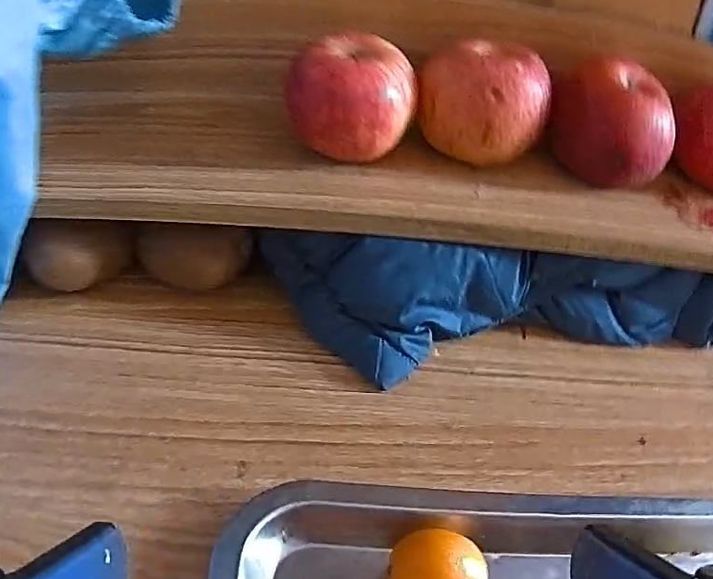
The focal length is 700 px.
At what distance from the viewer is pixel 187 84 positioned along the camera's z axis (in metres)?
0.371

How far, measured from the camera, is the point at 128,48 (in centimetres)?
35.8

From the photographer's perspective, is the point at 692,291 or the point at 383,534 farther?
the point at 692,291

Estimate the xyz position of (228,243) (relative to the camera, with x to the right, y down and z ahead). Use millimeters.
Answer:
(-62, -23, 334)

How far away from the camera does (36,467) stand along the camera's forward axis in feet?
0.873

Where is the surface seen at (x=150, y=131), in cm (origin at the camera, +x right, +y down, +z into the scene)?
(-10.5, -8.3, 34.3)

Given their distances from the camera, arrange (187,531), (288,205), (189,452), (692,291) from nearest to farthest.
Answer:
(187,531), (189,452), (288,205), (692,291)

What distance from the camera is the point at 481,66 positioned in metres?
0.309

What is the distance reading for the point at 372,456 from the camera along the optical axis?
28.9cm

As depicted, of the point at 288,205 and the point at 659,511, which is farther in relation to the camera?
the point at 288,205

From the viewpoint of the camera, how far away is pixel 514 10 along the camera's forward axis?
1.130ft

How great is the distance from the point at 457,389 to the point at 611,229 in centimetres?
10.7

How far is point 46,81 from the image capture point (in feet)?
1.205

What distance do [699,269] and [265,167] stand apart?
8.61 inches

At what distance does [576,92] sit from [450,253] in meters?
0.104

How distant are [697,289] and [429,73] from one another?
0.600ft

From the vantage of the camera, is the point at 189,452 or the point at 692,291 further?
the point at 692,291

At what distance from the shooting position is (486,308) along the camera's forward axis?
0.334m

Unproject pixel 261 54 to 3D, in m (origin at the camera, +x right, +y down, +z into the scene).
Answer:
(-0.051, -0.128, 0.362)

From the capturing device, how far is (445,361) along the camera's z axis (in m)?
0.334

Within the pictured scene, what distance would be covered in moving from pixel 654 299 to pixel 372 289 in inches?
6.03

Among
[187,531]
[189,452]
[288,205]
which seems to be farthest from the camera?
[288,205]

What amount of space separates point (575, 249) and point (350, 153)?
0.113m
